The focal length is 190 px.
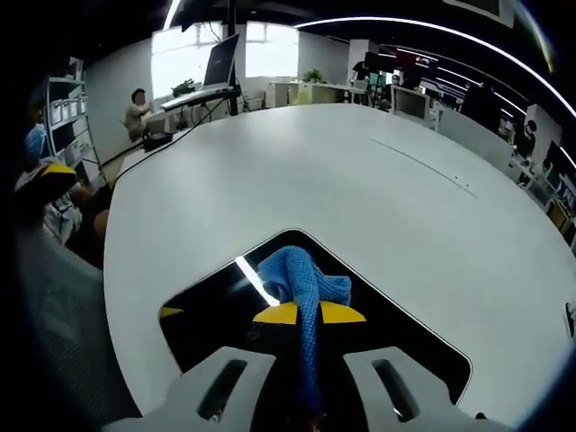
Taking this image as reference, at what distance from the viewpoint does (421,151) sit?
412 mm

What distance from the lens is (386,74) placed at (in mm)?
2936

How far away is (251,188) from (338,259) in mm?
146

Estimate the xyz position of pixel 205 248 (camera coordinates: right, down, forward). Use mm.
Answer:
(-91, 31, 164)

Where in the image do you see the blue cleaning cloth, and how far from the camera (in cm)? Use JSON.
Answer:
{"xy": [301, 279], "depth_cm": 11.3}

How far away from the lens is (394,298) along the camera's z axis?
0.431 ft

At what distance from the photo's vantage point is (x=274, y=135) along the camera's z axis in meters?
0.40

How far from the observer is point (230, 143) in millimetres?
370

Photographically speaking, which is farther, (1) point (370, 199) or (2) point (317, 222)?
(1) point (370, 199)

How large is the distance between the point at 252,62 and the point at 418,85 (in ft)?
13.63

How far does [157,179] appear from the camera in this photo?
10.36 inches

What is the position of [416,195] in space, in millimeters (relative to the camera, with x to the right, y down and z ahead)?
(176, -32, 246)

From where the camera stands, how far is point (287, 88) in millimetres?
3943

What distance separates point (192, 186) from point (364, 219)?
23.9 cm

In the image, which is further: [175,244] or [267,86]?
[267,86]

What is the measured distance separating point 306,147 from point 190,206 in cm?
24.1

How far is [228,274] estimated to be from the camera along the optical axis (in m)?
0.14

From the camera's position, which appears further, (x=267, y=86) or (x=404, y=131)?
(x=267, y=86)
